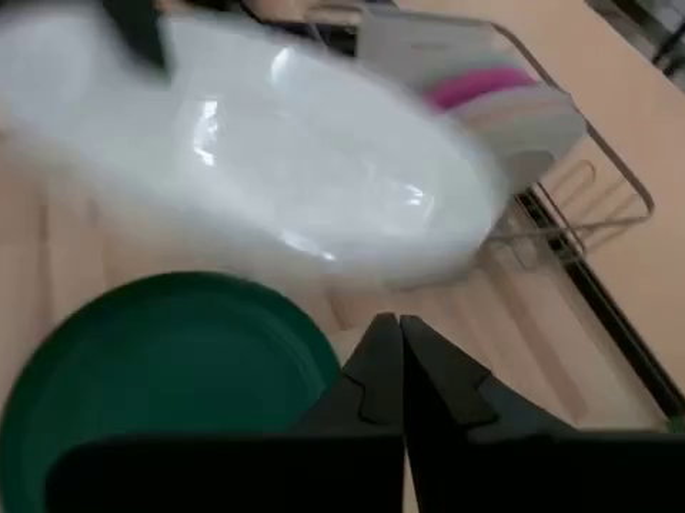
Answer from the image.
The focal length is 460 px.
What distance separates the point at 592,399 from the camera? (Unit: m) I'd say 0.500 metres.
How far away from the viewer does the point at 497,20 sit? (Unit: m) Close to 1.068 metres.
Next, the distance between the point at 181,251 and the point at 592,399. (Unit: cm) Estimated: 47.5 centimetres.
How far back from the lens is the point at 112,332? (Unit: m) 0.399 metres.
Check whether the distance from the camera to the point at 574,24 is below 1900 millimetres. yep
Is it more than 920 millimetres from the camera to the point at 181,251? nope
